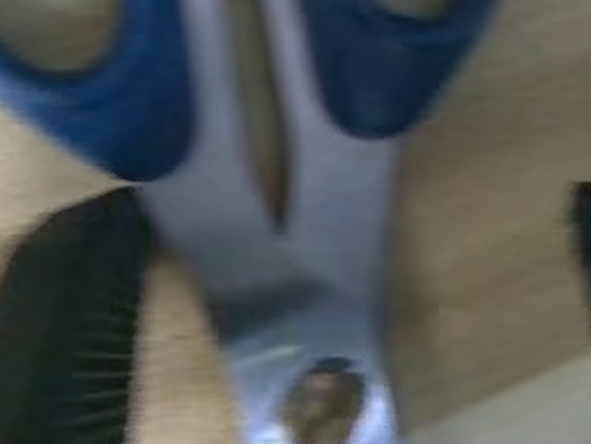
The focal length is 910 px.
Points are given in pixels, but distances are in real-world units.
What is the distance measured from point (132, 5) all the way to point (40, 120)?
16 mm

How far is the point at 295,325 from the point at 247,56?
3.1 cm

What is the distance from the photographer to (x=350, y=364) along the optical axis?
0.352 feet

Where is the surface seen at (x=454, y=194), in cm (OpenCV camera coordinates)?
(2.0, -0.4, 11.4)

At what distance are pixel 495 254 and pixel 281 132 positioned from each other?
0.033 m

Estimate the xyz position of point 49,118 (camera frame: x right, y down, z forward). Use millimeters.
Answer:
(-26, -11, 96)

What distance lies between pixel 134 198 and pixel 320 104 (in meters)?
0.023

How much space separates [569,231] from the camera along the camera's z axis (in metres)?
0.120

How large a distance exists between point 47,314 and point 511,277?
64 millimetres

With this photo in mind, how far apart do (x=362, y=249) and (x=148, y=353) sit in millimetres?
27

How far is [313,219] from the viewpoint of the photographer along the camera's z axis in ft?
0.341

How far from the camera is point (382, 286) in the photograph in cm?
11.0

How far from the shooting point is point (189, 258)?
0.102m

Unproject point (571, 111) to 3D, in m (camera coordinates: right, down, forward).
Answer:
(0.036, -0.014, 0.118)

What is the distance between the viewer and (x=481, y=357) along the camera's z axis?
0.119 m

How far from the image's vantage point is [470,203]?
0.378 ft

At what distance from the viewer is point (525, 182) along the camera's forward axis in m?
0.117

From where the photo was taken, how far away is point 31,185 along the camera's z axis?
0.339 ft
